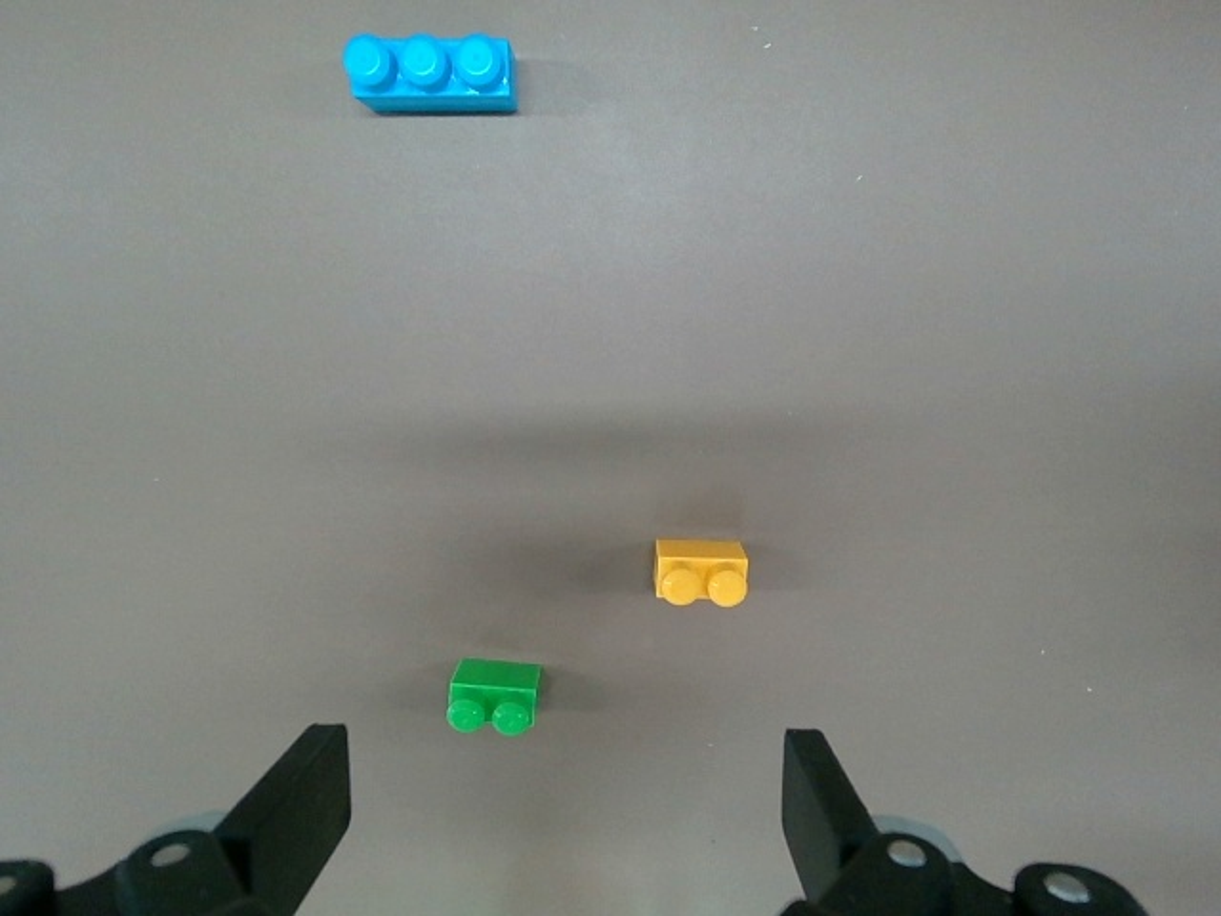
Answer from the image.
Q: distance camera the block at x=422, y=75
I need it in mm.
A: 429 millimeters.
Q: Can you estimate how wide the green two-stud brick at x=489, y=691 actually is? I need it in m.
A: 0.063 meters.
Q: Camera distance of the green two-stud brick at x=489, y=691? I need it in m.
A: 0.534 meters.
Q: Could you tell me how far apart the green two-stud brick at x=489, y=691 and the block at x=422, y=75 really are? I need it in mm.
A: 406 millimeters.
